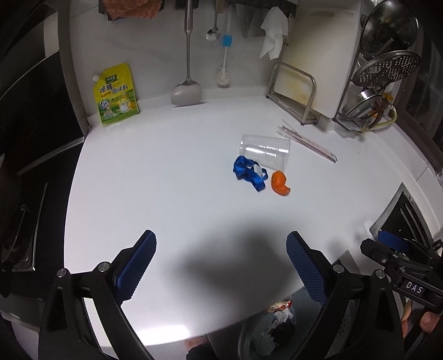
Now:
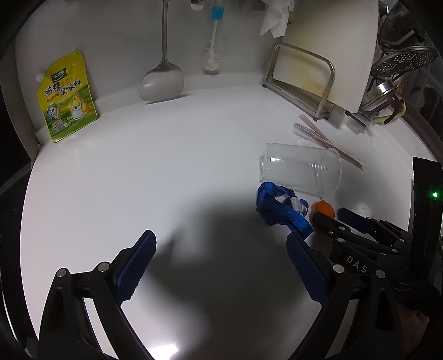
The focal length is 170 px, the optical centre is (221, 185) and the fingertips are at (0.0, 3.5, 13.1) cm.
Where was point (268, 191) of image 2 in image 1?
[241, 161]
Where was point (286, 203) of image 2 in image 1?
[250, 168]
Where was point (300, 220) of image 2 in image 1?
[257, 178]
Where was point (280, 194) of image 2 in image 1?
[249, 164]
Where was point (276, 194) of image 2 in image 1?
[246, 163]
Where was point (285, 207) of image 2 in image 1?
[249, 170]
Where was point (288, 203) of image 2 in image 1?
[252, 168]
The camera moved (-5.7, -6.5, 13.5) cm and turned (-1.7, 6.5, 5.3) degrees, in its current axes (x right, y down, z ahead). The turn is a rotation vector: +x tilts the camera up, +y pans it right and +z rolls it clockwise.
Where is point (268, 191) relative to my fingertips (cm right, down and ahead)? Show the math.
Match in image 1: (241, 161)
Lens distortion: small
Without the rotation = (241, 161) rotated by (1.7, -6.5, -5.3) degrees = (219, 155)
Shift in x = 219 − 268 = -49 px
Pixels from centre = 219 − 221 = -2 px
Depth = (focal length × move right − pixels from centre × move ahead) ÷ shift = (170 × (-5.7) − (-2) × 13.5) ÷ (-49) = (-969 − (-27)) ÷ (-49) = -942 ÷ (-49) = 19.2 cm
Right of the camera ≈ 5.5 cm
Down from the camera ≈ 0.8 cm
Offset = (right, down, depth) − fingertips = (5.5, 0.8, 19.2) − (0.0, 3.5, 13.1) = (5.5, -2.7, 6.1) cm
Would the fingertips close on that exact spot? no
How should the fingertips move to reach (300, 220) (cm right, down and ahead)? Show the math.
Match in image 1: (257, 178)
Lens distortion: too large to triangulate
Depth by eye ≈ 16.2 cm
Right of the camera ≈ 8.3 cm
Down from the camera ≈ 3.6 cm
Offset = (right, down, depth) − fingertips = (8.3, 3.6, 16.2) − (0.0, 3.5, 13.1) = (8.3, 0.1, 3.1) cm
Would the fingertips close on that exact spot? no
